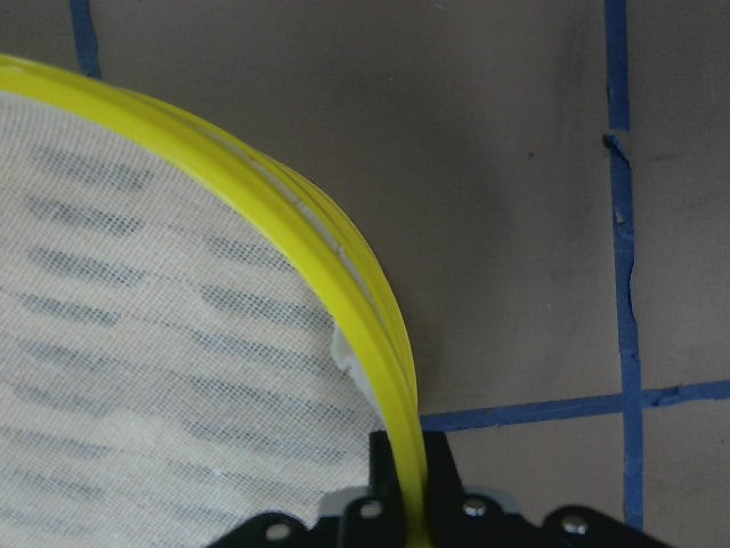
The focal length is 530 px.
**Question:** Which would the camera see as farther away: the spot at pixel (608, 81) or the spot at pixel (38, 509)?
**Answer:** spot at pixel (608, 81)

**Question:** I need to know if the spot at pixel (643, 263) is closer than 100 mm to the camera. (Y/N)
**Answer:** N

**Question:** How far is the spot at pixel (390, 112) from where the picture was taken? (Unit: millimetres)
**Answer:** 245

**Question:** Which is farther from the spot the photo was taken from, the spot at pixel (211, 304) or the spot at pixel (673, 101)?
**Answer:** spot at pixel (673, 101)

**Question:** What's the 3D distance the spot at pixel (643, 263) to the spot at pixel (211, 304)? (Unit: millimetres)
**Answer:** 209

**Question:** depth of the spot at pixel (576, 446)
(Unit: millimetres)
**Answer:** 269

**Question:** Any idea how far the spot at pixel (673, 101) is from the spot at pixel (38, 509)? (Unit: millimetres)
**Answer:** 307

